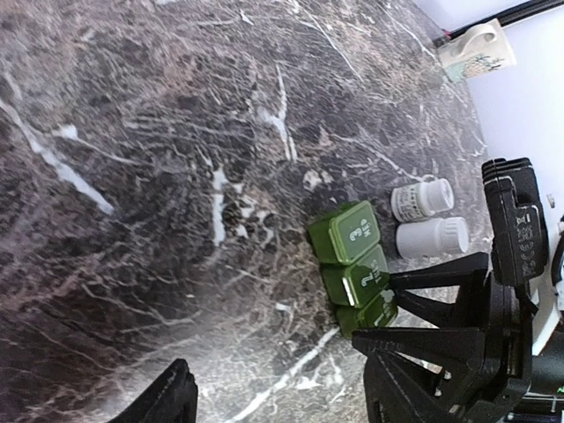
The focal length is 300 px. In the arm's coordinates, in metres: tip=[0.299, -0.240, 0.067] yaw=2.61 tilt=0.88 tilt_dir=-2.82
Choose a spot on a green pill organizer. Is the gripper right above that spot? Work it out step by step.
Green pill organizer: at (353, 285)
Going straight down, the gripper lands at: (208, 343)
Gap right in the picture ≈ 0.083 m
Gap up in the picture ≈ 0.025 m
Picture right, in the arm's axes = (cos(yaw), sin(yaw)) = (cos(2.61), sin(2.61)) = (-0.862, 0.507)
Picture up, in the arm's axes = (-sin(yaw), cos(yaw)) = (-0.507, -0.862)
Move = gap right * picture right + gap up * picture up = 0.083 * (-0.862, 0.507) + 0.025 * (-0.507, -0.862) = (-0.084, 0.021) m
New position = tip + move = (0.299, -0.240) + (-0.084, 0.021) = (0.215, -0.219) m
Length of the move = sqrt((-0.084)^2 + 0.021^2) = 0.087 m
Lined up (within 0.02 m)? 0.087 >= 0.02, so no
